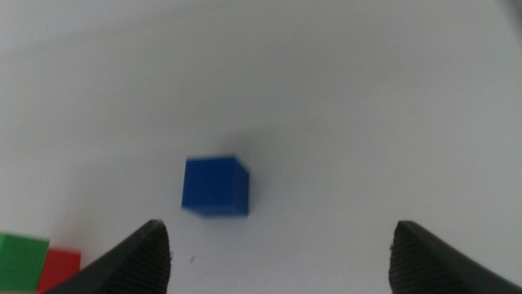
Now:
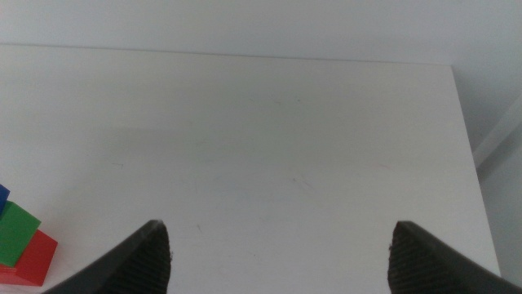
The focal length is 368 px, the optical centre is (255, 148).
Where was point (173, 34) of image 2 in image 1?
out of view
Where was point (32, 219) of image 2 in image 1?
[37, 238]
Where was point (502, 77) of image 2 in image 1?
out of view
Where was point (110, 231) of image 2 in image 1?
[131, 225]
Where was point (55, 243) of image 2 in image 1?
[81, 251]
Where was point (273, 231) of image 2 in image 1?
[305, 183]
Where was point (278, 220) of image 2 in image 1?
[308, 168]
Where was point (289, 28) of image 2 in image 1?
out of view
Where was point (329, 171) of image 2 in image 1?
[357, 95]
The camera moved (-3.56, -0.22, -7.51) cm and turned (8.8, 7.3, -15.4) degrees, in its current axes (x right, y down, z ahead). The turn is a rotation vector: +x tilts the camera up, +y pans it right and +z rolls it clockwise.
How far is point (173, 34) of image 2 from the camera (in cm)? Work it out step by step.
Match in image 1: out of view, so can't triangulate
Depth by eye ~ 58.2 cm
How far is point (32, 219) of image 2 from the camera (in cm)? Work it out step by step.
Match in image 1: (37, 238)
Lens distortion: small
Without the rotation = (37, 238) rotated by (-8.8, -7.3, 15.4) degrees = (-70, 234)
Disparity in x = -70 - 32 = -102 px
Pixels from centre = -70 - 255 = -325 px
Depth = (focal length * move right - pixels from centre * move ahead) / disparity = (368 * (-3.56) - (-325) * (-7.51)) / (-102) = (-1310.08 - 2440.75) / (-102) = -3750.83 / (-102) = 36.8 cm
